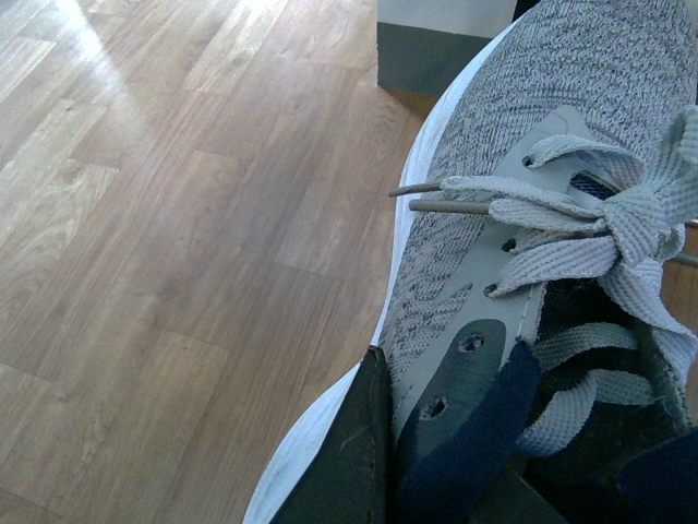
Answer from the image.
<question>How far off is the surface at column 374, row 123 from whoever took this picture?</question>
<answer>The depth is 74.1 cm.</answer>
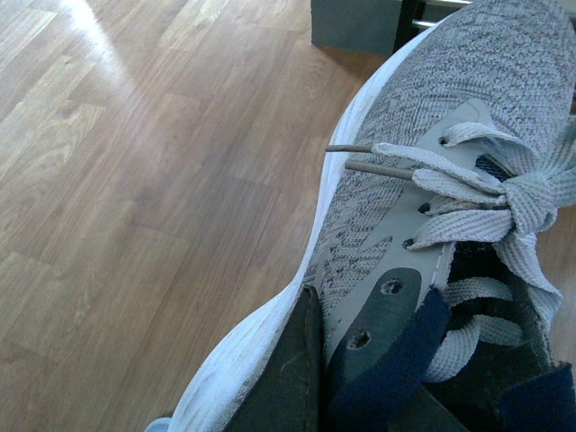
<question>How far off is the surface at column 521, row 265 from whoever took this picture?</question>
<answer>The depth is 9.1 cm.</answer>
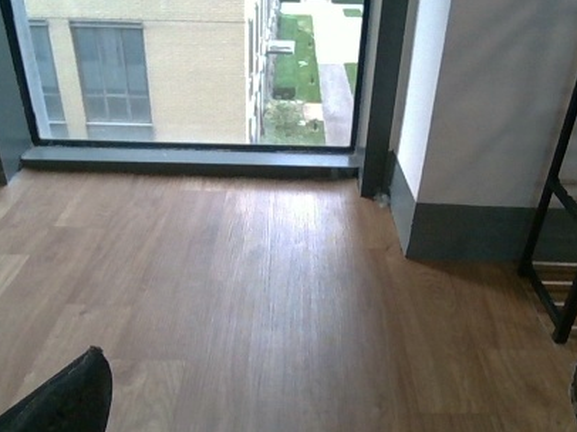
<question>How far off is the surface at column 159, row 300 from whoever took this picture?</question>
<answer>The depth is 91.4 cm.</answer>
